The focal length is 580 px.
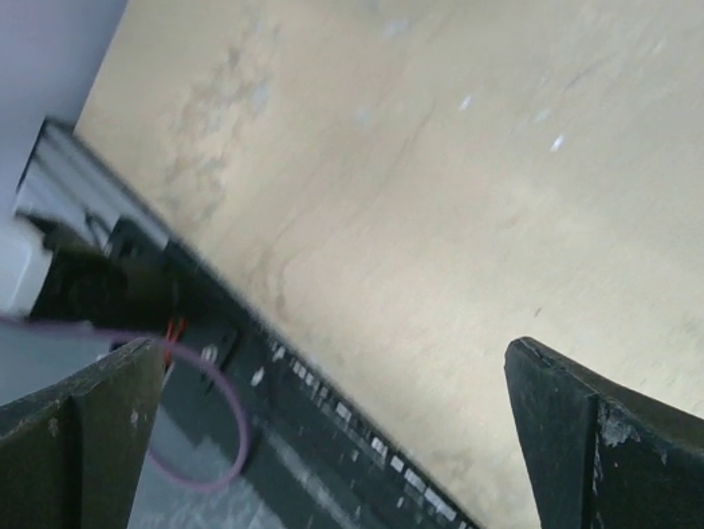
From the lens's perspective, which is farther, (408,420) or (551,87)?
(408,420)

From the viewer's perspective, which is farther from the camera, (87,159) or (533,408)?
(87,159)

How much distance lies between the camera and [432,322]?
16.02 inches

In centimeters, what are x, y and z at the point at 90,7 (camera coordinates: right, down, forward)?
(-28.2, -27.7, 62.5)

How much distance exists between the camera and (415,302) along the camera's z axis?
415mm

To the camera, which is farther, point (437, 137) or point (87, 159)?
point (87, 159)

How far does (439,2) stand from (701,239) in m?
0.24

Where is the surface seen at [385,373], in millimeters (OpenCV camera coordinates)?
(25, 80, 423)

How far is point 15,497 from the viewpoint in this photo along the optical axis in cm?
8.0

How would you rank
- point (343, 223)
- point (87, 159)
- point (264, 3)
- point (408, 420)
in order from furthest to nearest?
point (87, 159)
point (264, 3)
point (343, 223)
point (408, 420)

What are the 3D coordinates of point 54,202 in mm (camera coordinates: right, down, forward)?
(-338, -71, 652)

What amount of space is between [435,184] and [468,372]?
133 mm

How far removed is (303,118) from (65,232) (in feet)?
0.69

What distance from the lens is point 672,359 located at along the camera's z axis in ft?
1.08

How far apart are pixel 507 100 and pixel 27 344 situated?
0.59m

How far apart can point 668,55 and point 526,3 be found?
9.8cm

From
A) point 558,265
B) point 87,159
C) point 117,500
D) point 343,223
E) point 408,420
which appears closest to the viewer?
point 117,500

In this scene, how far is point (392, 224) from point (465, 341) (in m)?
0.10

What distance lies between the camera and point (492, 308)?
385 millimetres

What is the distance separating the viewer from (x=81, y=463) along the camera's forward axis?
0.10 meters

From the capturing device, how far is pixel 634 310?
13.43 inches

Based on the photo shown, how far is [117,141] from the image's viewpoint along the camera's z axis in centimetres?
61.0

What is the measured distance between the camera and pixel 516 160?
15.19 inches
